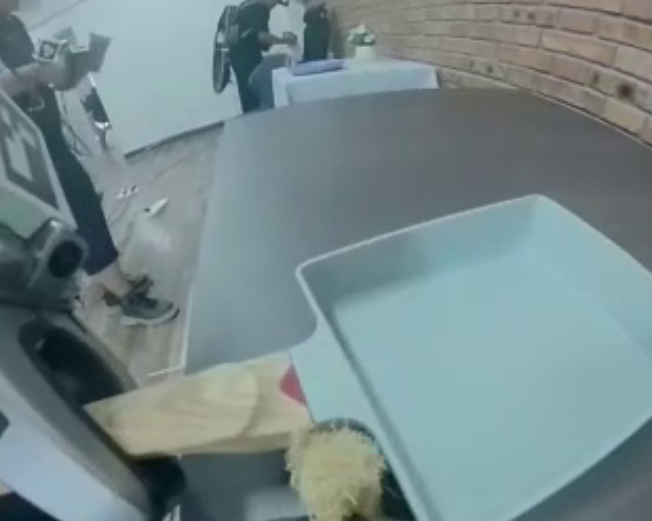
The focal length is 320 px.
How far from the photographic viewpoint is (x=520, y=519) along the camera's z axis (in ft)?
0.305

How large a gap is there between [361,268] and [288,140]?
38.8 centimetres

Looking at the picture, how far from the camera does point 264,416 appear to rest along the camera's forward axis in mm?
108

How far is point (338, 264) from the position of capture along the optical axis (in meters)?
0.202

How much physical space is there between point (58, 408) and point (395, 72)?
4.681 ft

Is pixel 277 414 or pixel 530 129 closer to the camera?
pixel 277 414

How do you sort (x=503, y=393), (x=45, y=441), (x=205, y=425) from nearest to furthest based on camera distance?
(x=45, y=441) → (x=205, y=425) → (x=503, y=393)

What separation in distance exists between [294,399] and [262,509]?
5.8 cm

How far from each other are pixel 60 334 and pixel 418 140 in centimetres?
47.0

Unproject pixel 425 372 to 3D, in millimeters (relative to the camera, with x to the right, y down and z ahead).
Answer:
(55, 59, 161)

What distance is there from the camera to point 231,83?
3.762m

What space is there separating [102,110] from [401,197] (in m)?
4.693

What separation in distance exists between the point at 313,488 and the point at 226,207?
0.317 m

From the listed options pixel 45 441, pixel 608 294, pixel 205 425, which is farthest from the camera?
pixel 608 294

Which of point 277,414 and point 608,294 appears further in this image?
point 608,294

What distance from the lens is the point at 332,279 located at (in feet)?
0.671

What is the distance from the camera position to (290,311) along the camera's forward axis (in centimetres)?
21.4

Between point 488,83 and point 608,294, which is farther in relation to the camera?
point 488,83

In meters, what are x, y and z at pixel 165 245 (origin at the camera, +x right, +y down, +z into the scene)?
(-1.004, -0.130, 1.953)

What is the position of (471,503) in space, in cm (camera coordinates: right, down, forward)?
(6.5, 10.0, 10.3)

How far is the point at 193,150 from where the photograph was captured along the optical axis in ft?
11.559

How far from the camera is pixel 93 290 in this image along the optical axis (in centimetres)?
171.9

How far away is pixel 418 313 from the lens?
0.196 metres
